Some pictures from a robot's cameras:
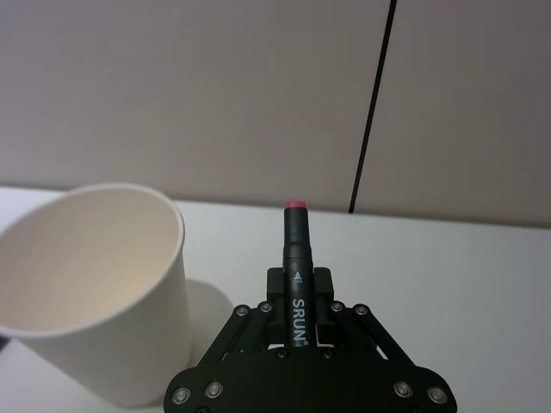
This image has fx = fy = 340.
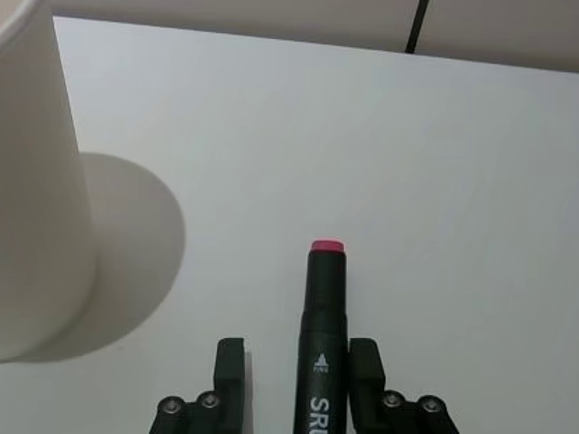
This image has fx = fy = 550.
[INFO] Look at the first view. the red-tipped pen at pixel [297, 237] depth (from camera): 6.7 inches
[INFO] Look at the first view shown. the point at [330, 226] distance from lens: 12.7 inches
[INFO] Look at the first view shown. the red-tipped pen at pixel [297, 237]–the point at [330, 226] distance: 6.2 inches
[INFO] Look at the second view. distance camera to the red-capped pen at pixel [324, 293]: 7.1 inches
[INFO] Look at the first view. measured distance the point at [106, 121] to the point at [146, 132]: 1.4 inches
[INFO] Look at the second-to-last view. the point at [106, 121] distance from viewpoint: 11.9 inches
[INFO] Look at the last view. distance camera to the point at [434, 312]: 7.8 inches
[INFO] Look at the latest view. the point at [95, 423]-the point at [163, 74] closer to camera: the point at [95, 423]
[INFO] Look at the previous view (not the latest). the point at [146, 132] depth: 12.0 inches
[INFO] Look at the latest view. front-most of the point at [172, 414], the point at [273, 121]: the point at [172, 414]
